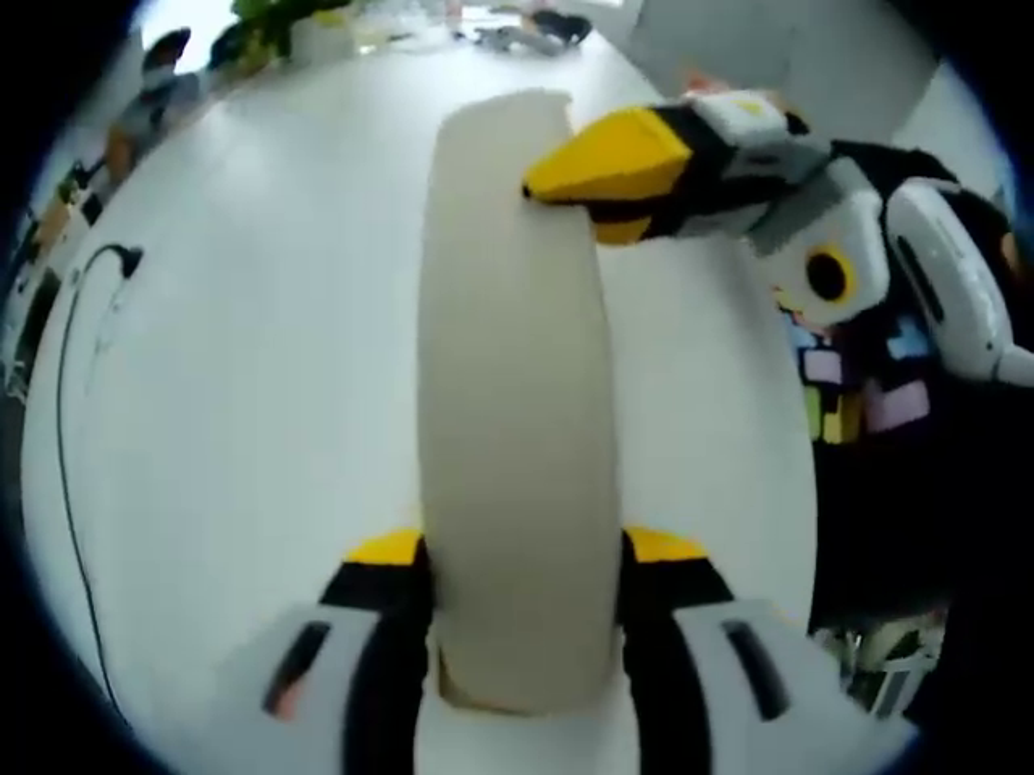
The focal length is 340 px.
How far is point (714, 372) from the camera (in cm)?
16.7
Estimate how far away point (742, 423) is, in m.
0.16
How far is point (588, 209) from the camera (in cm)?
9.2
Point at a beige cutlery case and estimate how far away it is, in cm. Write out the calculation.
Location: (517, 404)
Opposite edges: (418, 407), (615, 398)
Size in the image = sqrt((615 - 418)**2 + (407 - 398)**2) = 197 px
Physical size ~ 5.4 cm
Depth = focal length * physical size / size in the image = 340 * 5.4 / 197 = 9.3 cm
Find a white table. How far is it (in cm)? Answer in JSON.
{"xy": [243, 404], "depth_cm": 12.5}
